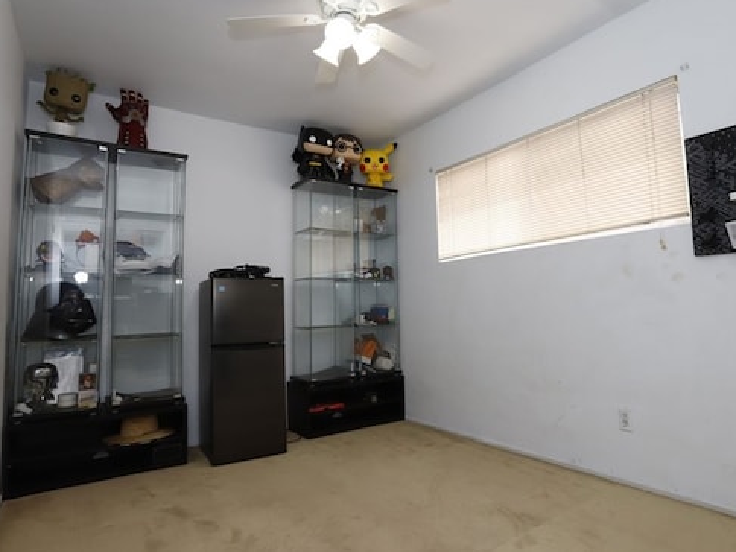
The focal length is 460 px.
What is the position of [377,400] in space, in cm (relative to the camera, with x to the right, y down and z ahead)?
(10, 109, 408)

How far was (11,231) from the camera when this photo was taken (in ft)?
9.27

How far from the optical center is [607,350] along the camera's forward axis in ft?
8.45

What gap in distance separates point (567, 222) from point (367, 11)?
1732mm

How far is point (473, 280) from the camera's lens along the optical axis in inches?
138

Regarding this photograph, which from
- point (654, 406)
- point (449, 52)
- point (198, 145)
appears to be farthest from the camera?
point (198, 145)

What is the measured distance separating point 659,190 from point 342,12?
190cm

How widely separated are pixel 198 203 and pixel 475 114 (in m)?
2.33

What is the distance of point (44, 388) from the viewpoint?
293 centimetres

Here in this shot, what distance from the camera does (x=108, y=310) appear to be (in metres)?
3.32

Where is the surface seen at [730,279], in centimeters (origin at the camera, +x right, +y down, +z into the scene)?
(171, 1, 206)

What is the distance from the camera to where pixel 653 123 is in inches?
95.4

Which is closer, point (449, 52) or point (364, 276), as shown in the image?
point (449, 52)

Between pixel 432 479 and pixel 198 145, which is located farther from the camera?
pixel 198 145

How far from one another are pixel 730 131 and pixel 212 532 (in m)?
3.04

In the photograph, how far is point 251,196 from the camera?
13.3ft

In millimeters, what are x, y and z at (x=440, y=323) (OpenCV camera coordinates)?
(616, 393, 3842)

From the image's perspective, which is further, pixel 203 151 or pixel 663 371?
pixel 203 151

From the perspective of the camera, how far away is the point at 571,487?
2.46 meters

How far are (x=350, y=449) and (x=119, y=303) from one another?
1922 mm

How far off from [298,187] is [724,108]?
3.12m

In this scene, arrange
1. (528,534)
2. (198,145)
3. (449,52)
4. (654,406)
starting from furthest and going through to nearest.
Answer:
(198,145)
(449,52)
(654,406)
(528,534)

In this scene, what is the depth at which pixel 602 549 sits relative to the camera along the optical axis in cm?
183
